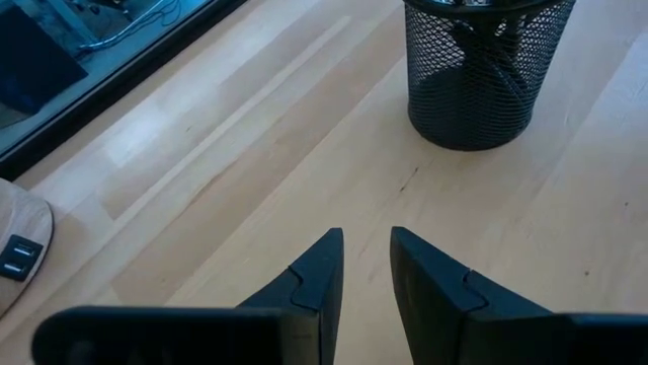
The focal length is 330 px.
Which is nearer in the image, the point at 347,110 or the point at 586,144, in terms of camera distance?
the point at 586,144

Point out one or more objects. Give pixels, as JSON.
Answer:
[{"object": "black mesh cup", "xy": [486, 61]}]

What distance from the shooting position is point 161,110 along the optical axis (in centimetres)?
32.3

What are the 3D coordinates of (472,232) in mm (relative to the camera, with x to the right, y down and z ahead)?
(82, 26, 184)

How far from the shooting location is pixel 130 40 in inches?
105.98

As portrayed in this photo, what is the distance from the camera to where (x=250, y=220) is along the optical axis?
0.224 metres

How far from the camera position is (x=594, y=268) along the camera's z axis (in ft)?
0.525

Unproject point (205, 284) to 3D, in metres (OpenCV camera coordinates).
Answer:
(-0.077, 0.062, 0.205)

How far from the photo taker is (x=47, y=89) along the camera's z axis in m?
2.451

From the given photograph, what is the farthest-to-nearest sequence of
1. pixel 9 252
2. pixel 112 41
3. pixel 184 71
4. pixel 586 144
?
pixel 112 41 → pixel 184 71 → pixel 9 252 → pixel 586 144

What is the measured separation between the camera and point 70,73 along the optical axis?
252.3cm

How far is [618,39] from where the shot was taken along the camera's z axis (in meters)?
0.238

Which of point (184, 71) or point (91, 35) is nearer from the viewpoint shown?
point (184, 71)

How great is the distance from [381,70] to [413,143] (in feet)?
0.287

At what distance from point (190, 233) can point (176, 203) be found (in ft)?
0.111

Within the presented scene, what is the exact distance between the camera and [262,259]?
0.205m

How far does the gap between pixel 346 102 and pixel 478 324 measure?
240mm

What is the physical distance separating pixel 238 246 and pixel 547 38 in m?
0.207
